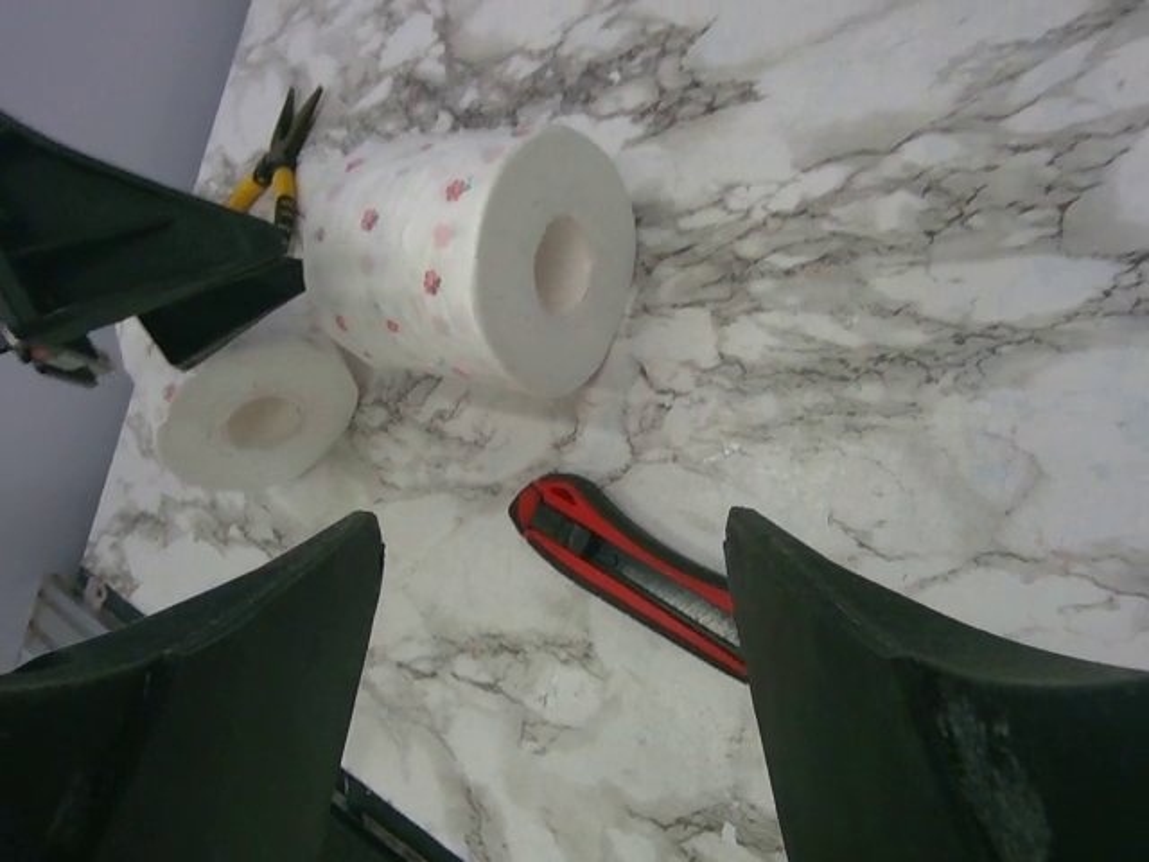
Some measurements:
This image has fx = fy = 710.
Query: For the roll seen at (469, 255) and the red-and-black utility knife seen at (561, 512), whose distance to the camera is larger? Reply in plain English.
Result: Depth comparison of the roll seen at (469, 255) and the red-and-black utility knife seen at (561, 512): the farther is the red-and-black utility knife.
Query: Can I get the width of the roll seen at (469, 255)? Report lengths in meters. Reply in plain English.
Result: The roll seen at (469, 255) is approximately 0.10 m in width.
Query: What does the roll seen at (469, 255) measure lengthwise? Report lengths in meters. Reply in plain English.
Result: In real life, the roll seen at (469, 255) is about 0.15 m long.
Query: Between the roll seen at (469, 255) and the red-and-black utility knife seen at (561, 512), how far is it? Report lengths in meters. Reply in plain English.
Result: The roll seen at (469, 255) lies at a distance from the red-and-black utility knife seen at (561, 512) of about 0.12 m.
